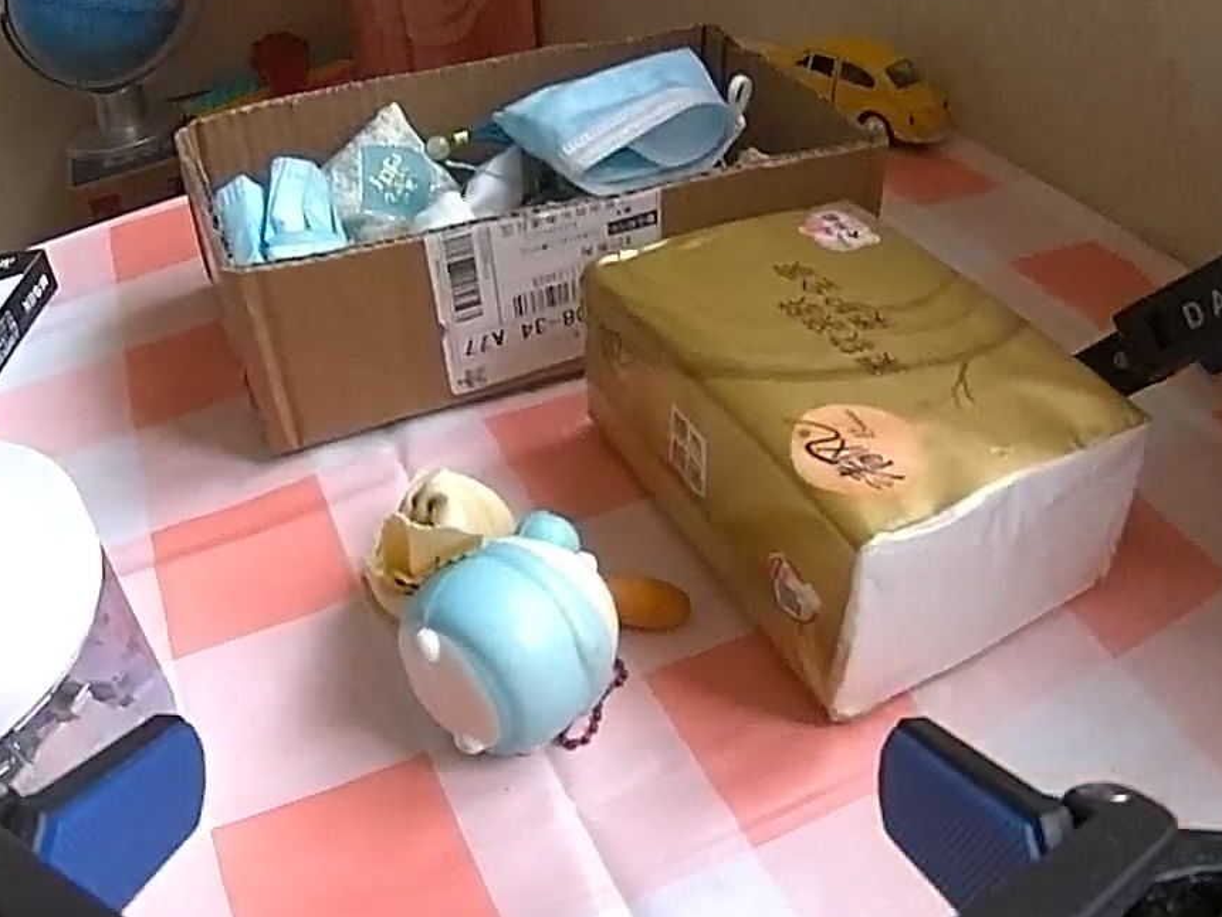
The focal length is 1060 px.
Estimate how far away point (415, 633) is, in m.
0.221
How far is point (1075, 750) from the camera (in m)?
0.225
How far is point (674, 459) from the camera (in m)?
0.274
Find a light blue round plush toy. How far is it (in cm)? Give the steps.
Location: (510, 635)
Opposite edges: (420, 700), (606, 587)
Apparent size = √((606 − 420)² + (700 − 587)²) = 218 px
Real size ≈ 4.8 cm
Depth = focal length × real size / apparent size = 1060 × 4.8 / 218 = 23.3 cm
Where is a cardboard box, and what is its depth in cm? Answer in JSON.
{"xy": [352, 339], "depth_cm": 31.0}
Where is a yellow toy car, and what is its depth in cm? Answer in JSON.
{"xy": [865, 77], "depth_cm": 48.1}
